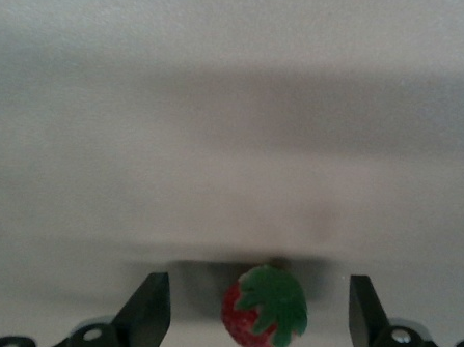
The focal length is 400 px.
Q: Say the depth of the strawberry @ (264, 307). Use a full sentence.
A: Looking through the camera, the strawberry @ (264, 307) is about 14.4 centimeters away.
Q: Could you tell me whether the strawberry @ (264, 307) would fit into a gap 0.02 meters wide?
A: no
